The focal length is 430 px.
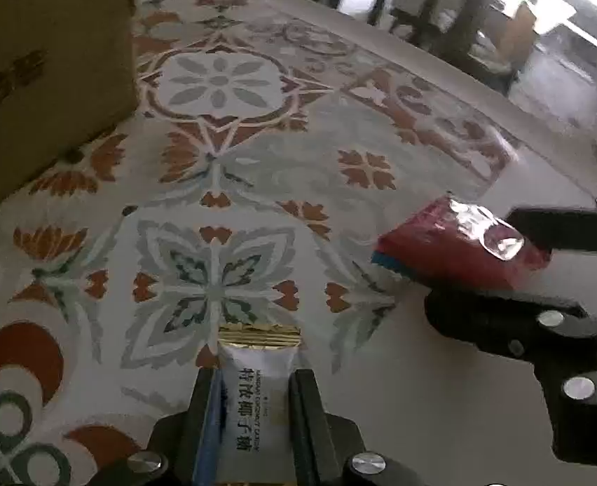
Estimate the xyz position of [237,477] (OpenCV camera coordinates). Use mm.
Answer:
(-15, 63, 103)

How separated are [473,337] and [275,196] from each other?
95mm

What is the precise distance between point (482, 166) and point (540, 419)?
13.0 centimetres

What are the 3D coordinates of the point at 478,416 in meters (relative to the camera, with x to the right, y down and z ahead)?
(0.063, 0.057, 0.129)

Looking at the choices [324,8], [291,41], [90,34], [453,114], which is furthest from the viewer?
[324,8]

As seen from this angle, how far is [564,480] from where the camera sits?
117mm

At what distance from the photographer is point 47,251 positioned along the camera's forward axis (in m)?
0.145

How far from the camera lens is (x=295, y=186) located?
0.181 m

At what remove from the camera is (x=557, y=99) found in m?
1.898

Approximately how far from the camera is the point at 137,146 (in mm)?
185

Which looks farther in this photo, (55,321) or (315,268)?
(315,268)

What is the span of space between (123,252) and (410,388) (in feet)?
0.366

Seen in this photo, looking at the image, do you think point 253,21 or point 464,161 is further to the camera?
point 253,21

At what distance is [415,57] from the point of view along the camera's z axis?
27.2 cm

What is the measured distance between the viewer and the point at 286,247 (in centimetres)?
16.1

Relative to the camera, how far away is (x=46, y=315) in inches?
5.08

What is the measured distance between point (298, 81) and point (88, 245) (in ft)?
0.488

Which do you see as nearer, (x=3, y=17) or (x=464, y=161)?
(x=3, y=17)

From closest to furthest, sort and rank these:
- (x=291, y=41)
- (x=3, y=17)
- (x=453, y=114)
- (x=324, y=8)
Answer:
(x=3, y=17), (x=453, y=114), (x=291, y=41), (x=324, y=8)

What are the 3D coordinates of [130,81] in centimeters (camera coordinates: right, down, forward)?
(-7.6, -7.6, 18.0)

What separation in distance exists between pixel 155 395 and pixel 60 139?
120 mm

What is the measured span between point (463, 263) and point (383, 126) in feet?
0.354

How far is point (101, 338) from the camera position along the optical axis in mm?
128
